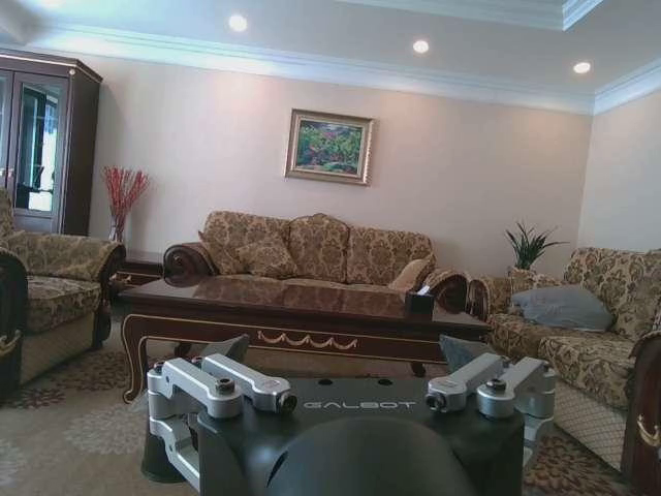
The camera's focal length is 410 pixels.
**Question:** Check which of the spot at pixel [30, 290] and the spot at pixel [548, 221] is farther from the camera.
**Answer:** The spot at pixel [548, 221] is the farther one.

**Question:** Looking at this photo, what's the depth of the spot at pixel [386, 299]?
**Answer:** Roughly 2.40 m from the viewpoint.

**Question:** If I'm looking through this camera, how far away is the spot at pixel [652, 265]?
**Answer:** About 2.24 m.

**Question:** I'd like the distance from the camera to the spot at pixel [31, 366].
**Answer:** Somewhere near 1.82 m.

